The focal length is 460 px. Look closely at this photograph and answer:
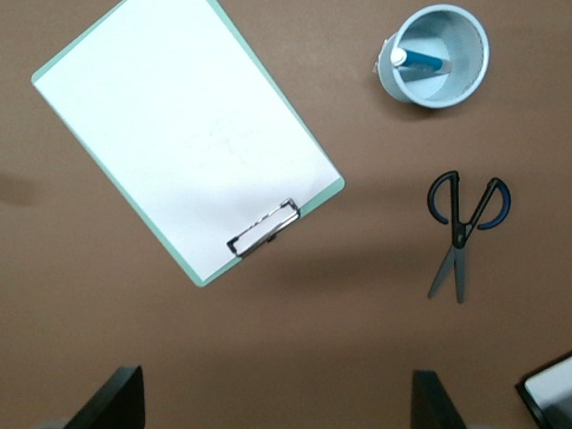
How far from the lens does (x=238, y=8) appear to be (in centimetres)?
50.0

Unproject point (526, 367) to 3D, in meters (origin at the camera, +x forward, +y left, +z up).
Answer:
(0.566, -0.309, -0.197)

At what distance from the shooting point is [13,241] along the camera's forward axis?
0.57 metres

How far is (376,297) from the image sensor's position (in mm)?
559

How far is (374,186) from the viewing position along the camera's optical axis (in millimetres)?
531

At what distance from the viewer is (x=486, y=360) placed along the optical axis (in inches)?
22.34

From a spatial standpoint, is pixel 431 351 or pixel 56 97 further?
pixel 431 351

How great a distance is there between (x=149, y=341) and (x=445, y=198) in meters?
0.41

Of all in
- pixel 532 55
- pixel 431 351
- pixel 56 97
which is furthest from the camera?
pixel 431 351

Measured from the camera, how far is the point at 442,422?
4.49 inches

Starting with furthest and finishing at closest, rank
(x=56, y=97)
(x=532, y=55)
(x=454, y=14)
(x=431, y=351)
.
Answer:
(x=431, y=351) > (x=56, y=97) > (x=532, y=55) > (x=454, y=14)

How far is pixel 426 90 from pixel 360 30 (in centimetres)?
9.8

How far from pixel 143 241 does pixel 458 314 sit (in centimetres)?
39.8

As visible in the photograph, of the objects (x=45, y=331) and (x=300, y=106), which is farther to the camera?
(x=45, y=331)

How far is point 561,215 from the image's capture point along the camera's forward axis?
1.718ft

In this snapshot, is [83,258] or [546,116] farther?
[83,258]

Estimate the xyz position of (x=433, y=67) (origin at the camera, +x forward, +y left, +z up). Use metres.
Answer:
(0.441, -0.145, 0.145)

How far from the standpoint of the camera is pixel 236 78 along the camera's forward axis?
0.51 metres

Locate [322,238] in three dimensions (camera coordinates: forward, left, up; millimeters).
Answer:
(547, -44, -29)

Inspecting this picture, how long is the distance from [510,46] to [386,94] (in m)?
0.15

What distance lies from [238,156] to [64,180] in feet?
0.69

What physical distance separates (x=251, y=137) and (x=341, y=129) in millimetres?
103

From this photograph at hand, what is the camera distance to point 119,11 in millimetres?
507
